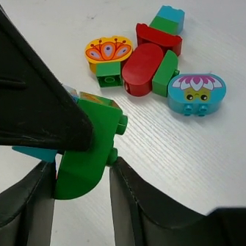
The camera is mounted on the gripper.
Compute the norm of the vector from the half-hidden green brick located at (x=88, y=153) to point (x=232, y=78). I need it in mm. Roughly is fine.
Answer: about 299mm
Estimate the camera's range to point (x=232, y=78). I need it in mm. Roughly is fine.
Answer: about 376mm
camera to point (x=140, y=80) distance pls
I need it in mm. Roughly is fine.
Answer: about 353mm
